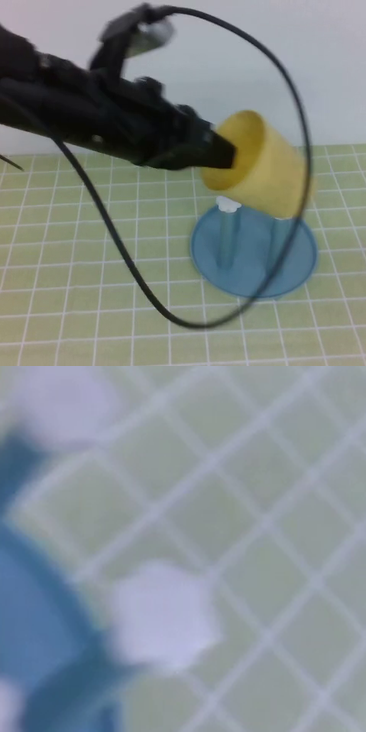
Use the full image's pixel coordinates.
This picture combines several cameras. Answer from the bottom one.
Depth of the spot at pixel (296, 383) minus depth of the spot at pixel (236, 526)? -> Approx. 0.065 metres
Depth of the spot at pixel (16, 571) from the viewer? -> Approx. 0.363 metres
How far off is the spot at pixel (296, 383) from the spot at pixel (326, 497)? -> Approx. 0.062 metres
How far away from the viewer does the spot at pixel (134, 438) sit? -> Approx. 0.416 metres
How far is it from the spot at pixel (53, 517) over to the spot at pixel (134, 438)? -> Approx. 0.058 metres
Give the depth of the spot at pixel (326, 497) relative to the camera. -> Approx. 0.460 metres
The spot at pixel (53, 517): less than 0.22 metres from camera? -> No
